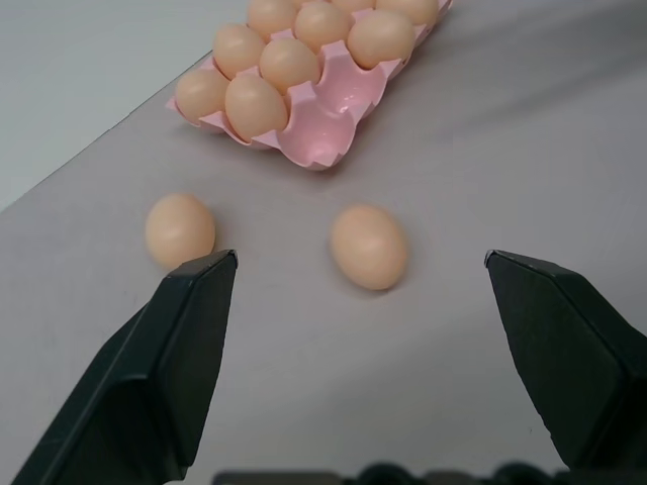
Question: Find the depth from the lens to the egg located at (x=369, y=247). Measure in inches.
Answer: 7.9 inches

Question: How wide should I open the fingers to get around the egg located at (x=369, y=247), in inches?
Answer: 1.6 inches

